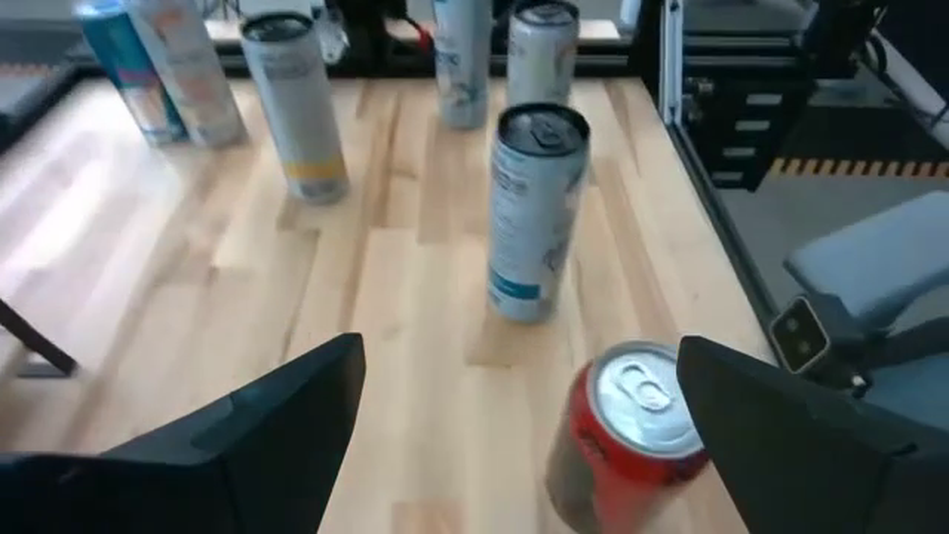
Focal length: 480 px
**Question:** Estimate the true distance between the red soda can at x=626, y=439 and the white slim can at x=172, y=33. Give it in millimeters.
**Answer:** Approximately 500 millimetres.

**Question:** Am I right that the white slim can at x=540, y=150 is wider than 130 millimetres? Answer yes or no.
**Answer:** no

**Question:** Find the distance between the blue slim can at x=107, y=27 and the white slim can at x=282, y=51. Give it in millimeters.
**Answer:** Around 215 millimetres.

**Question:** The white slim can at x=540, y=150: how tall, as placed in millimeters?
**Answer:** Its top is 156 millimetres up.

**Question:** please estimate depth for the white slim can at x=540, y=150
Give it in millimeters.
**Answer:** Approximately 264 millimetres.

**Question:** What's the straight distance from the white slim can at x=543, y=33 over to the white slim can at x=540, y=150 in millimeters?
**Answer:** It's about 164 millimetres.

